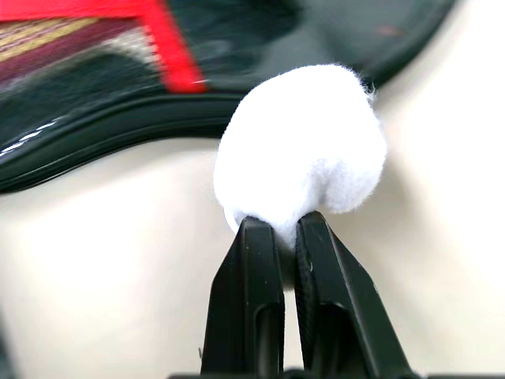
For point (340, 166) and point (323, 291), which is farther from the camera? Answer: point (340, 166)
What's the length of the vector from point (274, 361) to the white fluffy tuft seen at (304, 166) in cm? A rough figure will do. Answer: approximately 4 cm
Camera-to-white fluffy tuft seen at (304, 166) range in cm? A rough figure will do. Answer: approximately 8 cm
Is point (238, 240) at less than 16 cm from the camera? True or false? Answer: true
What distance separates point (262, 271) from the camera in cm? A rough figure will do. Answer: approximately 6 cm
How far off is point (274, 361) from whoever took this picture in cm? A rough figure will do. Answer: approximately 6 cm
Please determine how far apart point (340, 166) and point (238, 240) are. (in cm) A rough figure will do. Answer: approximately 3 cm
